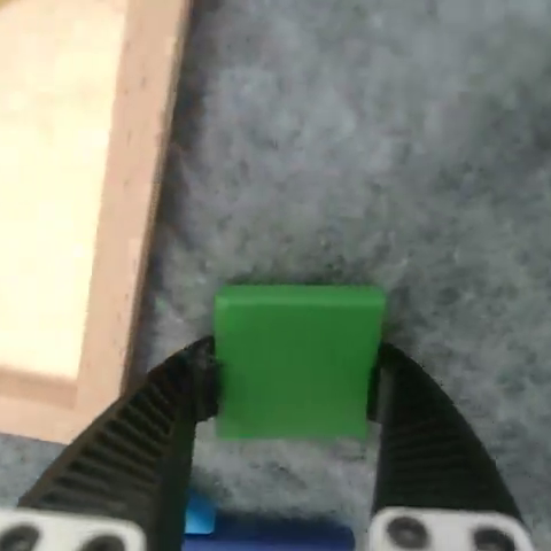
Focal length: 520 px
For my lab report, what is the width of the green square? Approximately 33 millimeters
